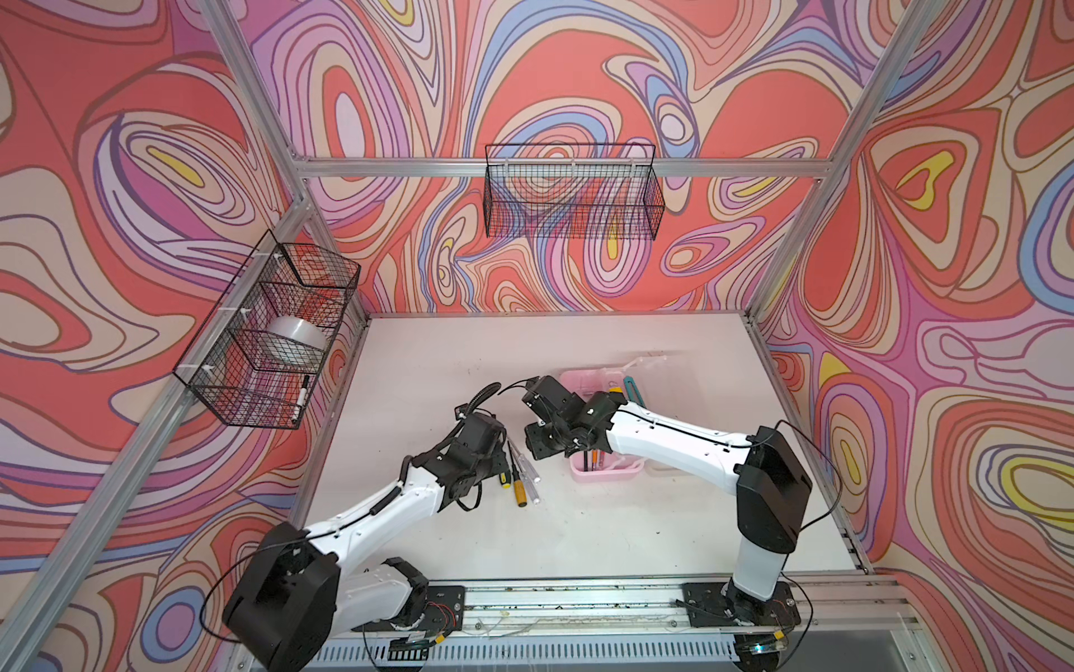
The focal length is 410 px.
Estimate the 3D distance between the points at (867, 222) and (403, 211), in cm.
103.5
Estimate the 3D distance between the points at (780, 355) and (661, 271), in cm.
40.9
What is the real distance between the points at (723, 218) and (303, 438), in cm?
117.6
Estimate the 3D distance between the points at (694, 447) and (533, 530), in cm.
46.8
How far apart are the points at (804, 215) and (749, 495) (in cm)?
86.3
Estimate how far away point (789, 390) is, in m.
1.12
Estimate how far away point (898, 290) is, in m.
0.77
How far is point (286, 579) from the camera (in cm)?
45.1
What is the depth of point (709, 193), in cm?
100.7
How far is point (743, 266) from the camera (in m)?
1.17
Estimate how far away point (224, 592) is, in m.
0.71
